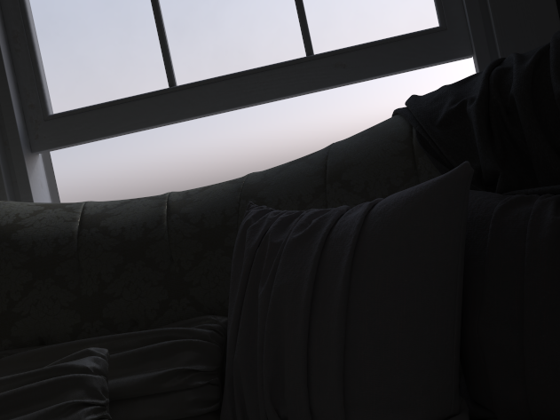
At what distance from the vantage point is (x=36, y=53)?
2463 mm

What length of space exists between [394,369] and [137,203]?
0.89m

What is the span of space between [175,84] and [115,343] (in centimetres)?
100

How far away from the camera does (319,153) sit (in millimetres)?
1829

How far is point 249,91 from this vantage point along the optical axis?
7.68 ft

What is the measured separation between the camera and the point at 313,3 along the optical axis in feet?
7.61

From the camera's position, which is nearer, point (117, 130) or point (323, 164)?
point (323, 164)

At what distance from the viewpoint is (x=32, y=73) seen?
8.07 feet

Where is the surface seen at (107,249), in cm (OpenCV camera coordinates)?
(-38, 9, 180)

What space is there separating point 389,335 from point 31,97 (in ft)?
5.32

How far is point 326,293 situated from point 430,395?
238mm

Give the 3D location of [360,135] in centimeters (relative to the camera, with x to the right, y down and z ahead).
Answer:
(19, -17, 180)

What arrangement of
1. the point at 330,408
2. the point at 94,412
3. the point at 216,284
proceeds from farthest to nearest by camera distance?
the point at 216,284 → the point at 94,412 → the point at 330,408

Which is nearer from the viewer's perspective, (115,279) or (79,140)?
(115,279)

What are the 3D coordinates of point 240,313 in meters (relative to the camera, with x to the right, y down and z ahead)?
(-0.07, 0.19, 1.48)

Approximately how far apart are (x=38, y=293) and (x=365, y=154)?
0.78 m

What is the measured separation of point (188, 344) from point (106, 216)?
1.47ft

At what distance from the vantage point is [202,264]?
68.2 inches

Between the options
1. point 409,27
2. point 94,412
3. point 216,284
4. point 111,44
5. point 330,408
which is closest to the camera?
point 330,408

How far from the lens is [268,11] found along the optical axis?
235 centimetres

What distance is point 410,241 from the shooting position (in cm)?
129

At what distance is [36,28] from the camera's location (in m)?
2.48

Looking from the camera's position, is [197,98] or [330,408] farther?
[197,98]
